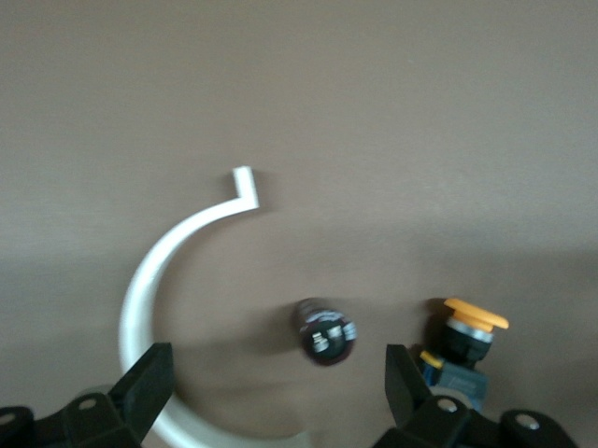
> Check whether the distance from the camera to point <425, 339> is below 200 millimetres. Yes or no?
no
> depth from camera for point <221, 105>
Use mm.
approx. 230 millimetres
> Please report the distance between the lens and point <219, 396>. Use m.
approx. 0.224 metres
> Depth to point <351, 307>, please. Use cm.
approx. 23.7 centimetres
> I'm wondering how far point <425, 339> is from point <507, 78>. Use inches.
approx. 7.6 inches
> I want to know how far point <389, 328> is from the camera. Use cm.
approx. 24.0 centimetres
